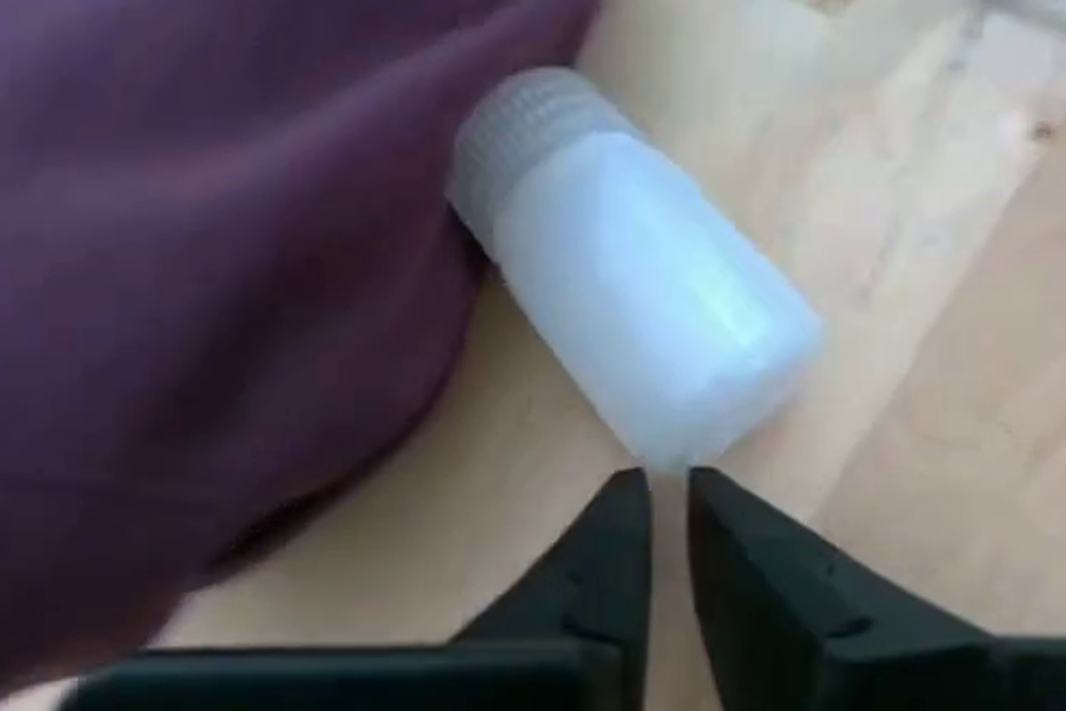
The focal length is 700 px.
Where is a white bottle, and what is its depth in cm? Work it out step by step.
Location: (630, 297)
Edge pixels: (539, 335), (699, 193)
Size in the image = sqrt((699 - 539)^2 + (335 - 193)^2) = 214 px
Actual size: about 3.5 cm
Distance = focal length * actual size / size in the image = 700 * 3.5 / 214 = 11.4 cm
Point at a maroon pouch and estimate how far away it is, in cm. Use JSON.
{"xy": [167, 256], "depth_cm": 7.3}
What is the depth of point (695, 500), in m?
0.10
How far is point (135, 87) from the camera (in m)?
0.07
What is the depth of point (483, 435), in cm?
12.5
